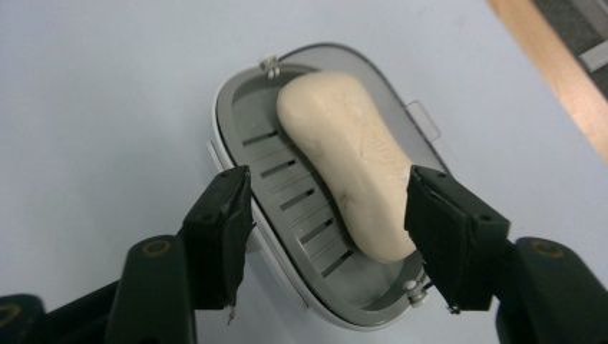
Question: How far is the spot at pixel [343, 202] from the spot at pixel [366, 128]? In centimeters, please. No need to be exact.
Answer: The distance from the spot at pixel [343, 202] to the spot at pixel [366, 128] is 4 cm.

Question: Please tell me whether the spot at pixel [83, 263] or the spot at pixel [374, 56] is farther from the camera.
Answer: Of the spot at pixel [83, 263] and the spot at pixel [374, 56], the one sitting further away is the spot at pixel [374, 56].

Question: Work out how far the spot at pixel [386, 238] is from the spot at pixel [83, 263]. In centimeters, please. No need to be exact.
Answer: As the crow flies, the spot at pixel [386, 238] to the spot at pixel [83, 263] is 16 cm.

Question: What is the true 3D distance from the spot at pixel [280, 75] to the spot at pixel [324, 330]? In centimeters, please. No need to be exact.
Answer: The segment joining the spot at pixel [280, 75] and the spot at pixel [324, 330] has a length of 14 cm.

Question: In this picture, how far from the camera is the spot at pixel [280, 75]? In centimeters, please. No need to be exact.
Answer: In this image, the depth of the spot at pixel [280, 75] is roughly 17 cm.

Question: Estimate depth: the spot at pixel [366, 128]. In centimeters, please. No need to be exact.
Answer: The spot at pixel [366, 128] appears at a camera distance of 16 cm.

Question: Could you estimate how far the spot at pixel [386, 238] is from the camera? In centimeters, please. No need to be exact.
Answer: The spot at pixel [386, 238] appears at a camera distance of 15 cm.

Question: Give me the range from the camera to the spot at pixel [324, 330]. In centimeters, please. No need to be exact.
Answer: Measured from the camera, the spot at pixel [324, 330] is 17 cm away.

